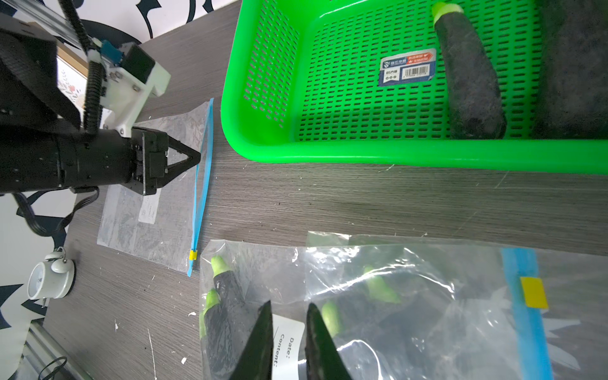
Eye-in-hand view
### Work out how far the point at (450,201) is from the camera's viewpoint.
Around 19.5 cm.

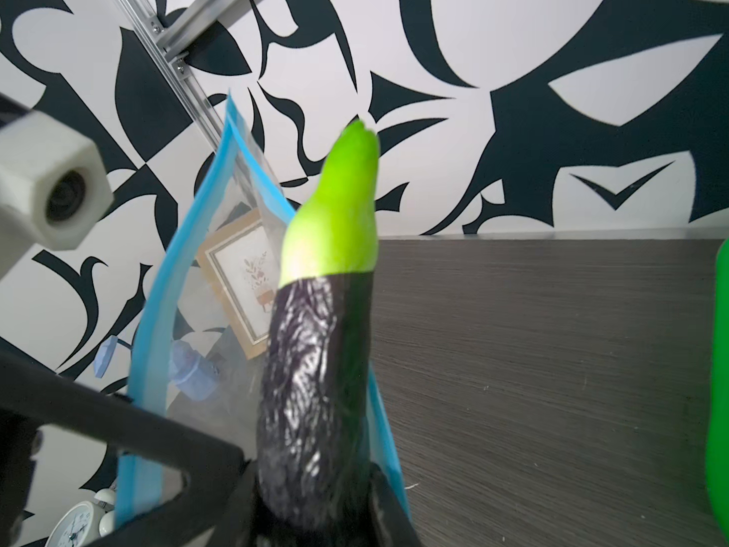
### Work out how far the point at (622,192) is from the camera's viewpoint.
Around 41.9 cm.

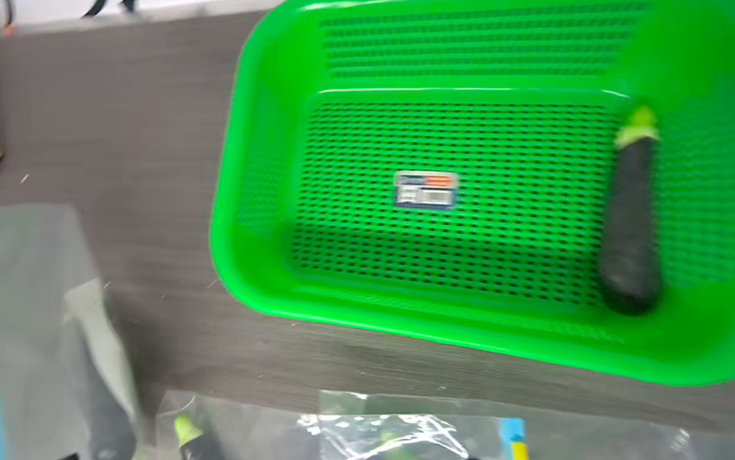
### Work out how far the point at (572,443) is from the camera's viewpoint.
Around 34.5 cm.

